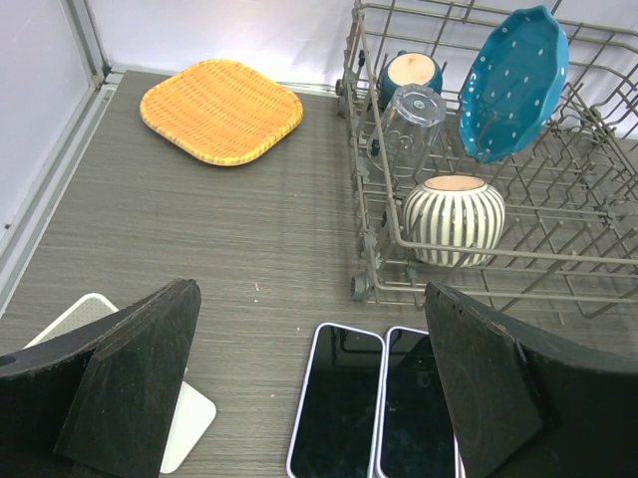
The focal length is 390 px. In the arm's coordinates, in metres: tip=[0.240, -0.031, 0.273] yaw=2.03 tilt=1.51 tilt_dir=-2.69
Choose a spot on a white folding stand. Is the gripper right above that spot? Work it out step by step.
White folding stand: pixel (195, 412)
Going straight down, the gripper lands at: (273, 425)
Offset right in the picture ~ -0.070 m
Offset up in the picture ~ 0.008 m
Picture right, in the arm's axes = (cos(yaw), sin(yaw)) = (cos(2.03), sin(2.03)) = (-0.443, 0.896)
Picture up, in the arm's axes = (-sin(yaw), cos(yaw)) = (-0.896, -0.443)
Move = offset right * picture right + offset up * picture up = -0.070 * (-0.443, 0.896) + 0.008 * (-0.896, -0.443) = (0.024, -0.066) m
Target = tip + move = (0.240, -0.031) + (0.024, -0.066) = (0.264, -0.097) m
Length of the move = sqrt(0.024**2 + (-0.066)**2) = 0.070 m
Lined up (within 0.02 m)? 0.070 >= 0.02, so no
